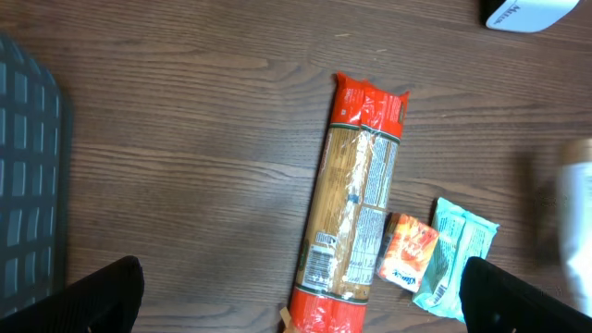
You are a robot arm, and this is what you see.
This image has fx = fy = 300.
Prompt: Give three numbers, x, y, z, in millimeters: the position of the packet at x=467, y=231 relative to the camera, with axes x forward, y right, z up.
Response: (348, 198, -75)

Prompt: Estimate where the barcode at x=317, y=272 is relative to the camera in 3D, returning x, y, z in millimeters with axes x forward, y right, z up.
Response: (316, 21, -110)

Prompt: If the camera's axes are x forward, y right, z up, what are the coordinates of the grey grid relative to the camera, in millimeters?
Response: (251, -226, 64)

